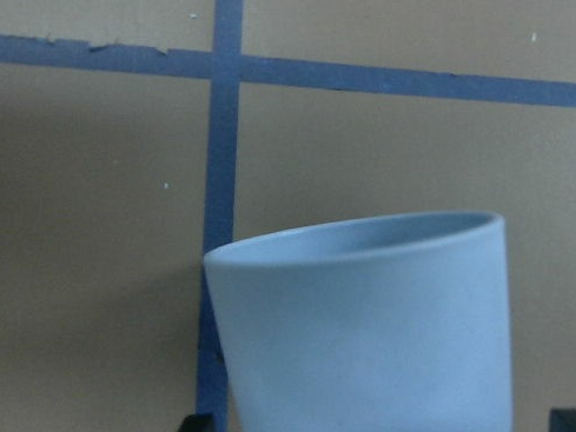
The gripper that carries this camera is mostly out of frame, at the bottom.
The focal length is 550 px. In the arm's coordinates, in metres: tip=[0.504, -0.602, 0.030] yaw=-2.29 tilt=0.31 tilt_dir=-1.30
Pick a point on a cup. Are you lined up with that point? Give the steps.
Cup: at (365, 357)
Going straight down, the gripper lands at: (378, 424)
Offset right in the image ≈ -0.005 m
Offset up in the image ≈ 0.019 m
Image right, in the arm's axes = (cos(yaw), sin(yaw)) = (cos(-2.29), sin(-2.29)) = (-0.659, -0.752)
Image up, in the arm's axes = (-sin(yaw), cos(yaw)) = (0.752, -0.659)
Move = offset right × image right + offset up × image up = -0.005 × (-0.659, -0.752) + 0.019 × (0.752, -0.659) = (0.018, -0.009) m
Goal = tip + move = (0.504, -0.602) + (0.018, -0.009) = (0.522, -0.611) m
Distance to move = √(0.018² + (-0.009)²) = 0.02012 m
Lined up (within 0.02 m)? 0.02012 ≥ 0.02, so no
